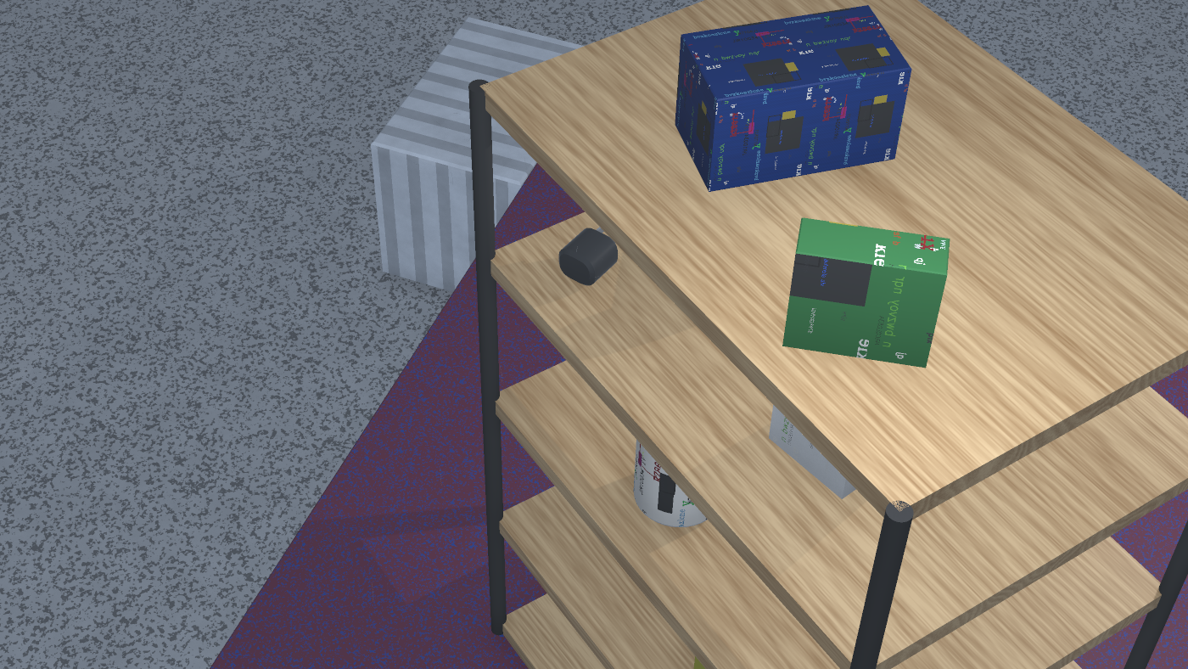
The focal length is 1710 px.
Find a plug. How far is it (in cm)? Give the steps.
Position in the image: (588, 256)
Opposite edges: (572, 239), (604, 273)
Span in pixels = sqrt((604 - 572)**2 + (273 - 239)**2) = 47 px
Actual span ~ 3.3 cm
Distance = focal length * actual span / span in pixels = 1710 * 3.3 / 47 = 120.1 cm
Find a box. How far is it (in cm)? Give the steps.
Position in the image: (790, 97)
Opposite edges: (675, 116), (909, 79)
Span in pixels = sqrt((909 - 675)**2 + (116 - 79)**2) = 237 px
Actual span ~ 14.7 cm
Distance = focal length * actual span / span in pixels = 1710 * 14.7 / 237 = 106.1 cm
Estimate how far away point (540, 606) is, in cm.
157.0
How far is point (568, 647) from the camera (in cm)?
153.9
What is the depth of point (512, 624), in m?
1.55
